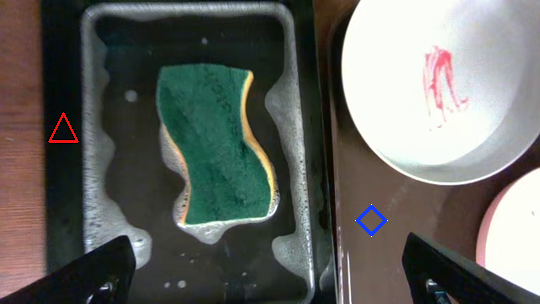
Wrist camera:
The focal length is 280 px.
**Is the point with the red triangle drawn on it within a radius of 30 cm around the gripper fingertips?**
yes

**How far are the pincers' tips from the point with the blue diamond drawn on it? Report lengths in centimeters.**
16.4

